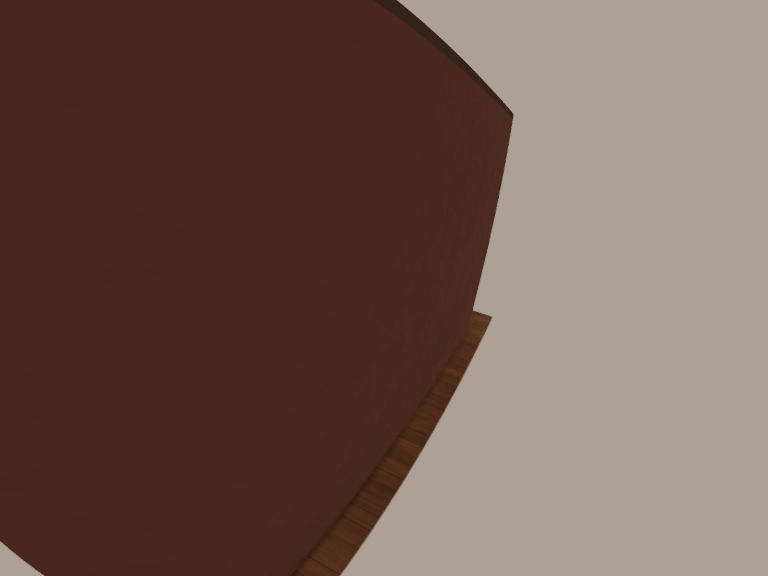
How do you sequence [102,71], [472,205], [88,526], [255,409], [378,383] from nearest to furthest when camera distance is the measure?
[102,71] < [88,526] < [255,409] < [378,383] < [472,205]

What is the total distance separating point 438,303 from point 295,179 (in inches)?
74.25

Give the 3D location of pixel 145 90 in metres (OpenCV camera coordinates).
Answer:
(-0.373, -0.309, 0.397)

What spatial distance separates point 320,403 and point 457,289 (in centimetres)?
203.3

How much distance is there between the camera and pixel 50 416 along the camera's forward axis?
1.208ft

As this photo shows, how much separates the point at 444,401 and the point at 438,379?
33.4 cm

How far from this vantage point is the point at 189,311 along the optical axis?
2.070 ft

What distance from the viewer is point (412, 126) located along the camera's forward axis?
1280mm

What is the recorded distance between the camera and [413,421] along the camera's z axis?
294.4 centimetres

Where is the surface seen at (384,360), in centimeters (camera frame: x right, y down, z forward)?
(0.3, 38.3, 182.4)

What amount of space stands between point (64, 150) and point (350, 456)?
1.908m

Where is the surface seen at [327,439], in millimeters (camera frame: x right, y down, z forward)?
(-253, 678, 1455)

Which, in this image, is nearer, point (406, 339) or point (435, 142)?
point (435, 142)

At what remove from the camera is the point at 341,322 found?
125.3 centimetres

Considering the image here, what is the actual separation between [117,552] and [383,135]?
146.1 cm

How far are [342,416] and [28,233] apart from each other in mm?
1433

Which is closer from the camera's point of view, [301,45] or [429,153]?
[301,45]

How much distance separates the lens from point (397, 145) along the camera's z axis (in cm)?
122.0

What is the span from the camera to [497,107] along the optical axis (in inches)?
101.03

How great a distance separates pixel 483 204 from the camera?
120.45 inches

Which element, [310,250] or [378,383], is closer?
[310,250]

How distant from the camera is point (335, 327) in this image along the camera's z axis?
1223mm

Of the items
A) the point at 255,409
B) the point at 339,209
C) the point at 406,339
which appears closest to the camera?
the point at 255,409
